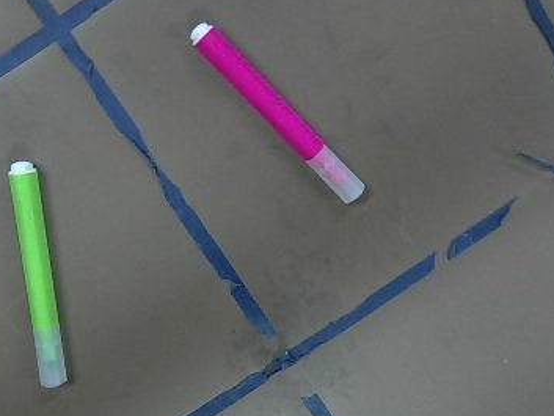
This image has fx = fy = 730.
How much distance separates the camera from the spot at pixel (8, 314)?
16.6 inches
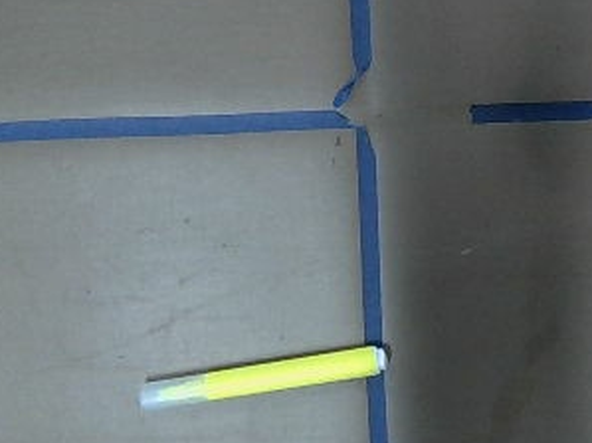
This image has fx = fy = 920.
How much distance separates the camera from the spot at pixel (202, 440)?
20.5 inches
